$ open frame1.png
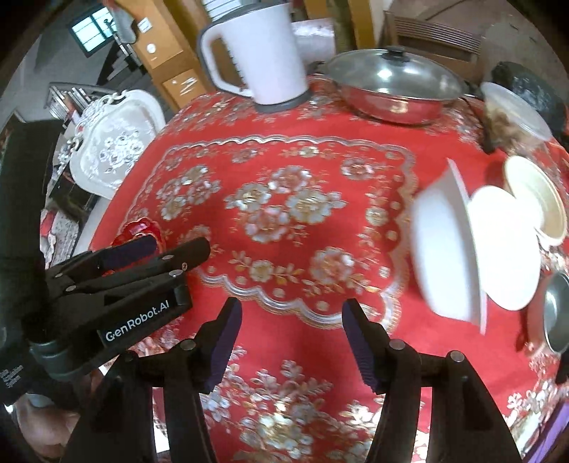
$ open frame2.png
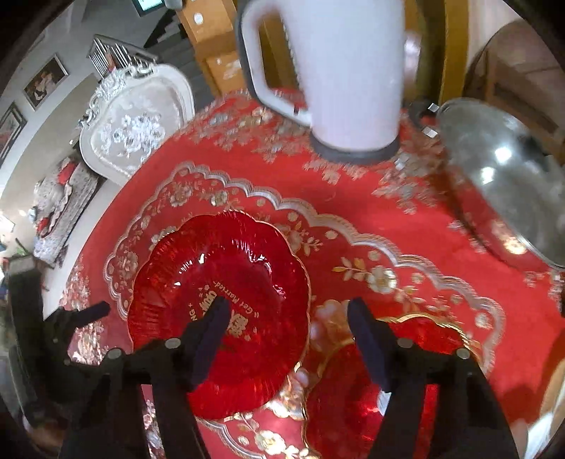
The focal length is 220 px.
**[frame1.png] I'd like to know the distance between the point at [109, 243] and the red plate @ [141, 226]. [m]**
0.206 metres.

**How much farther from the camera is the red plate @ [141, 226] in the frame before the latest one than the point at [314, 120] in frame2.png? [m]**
0.052 metres.

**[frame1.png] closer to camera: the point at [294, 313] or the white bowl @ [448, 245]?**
The white bowl @ [448, 245].

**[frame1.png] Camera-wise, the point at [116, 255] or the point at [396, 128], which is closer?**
The point at [116, 255].

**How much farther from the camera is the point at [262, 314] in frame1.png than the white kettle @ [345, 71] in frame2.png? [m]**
0.074 metres.

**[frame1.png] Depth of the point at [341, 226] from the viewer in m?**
0.256 metres.

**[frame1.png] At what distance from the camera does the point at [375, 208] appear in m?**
0.254 metres.

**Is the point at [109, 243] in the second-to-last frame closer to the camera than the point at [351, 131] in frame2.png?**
No.

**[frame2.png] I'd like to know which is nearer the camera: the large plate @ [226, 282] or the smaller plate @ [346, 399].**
The smaller plate.

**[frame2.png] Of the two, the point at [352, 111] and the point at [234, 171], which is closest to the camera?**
The point at [352, 111].

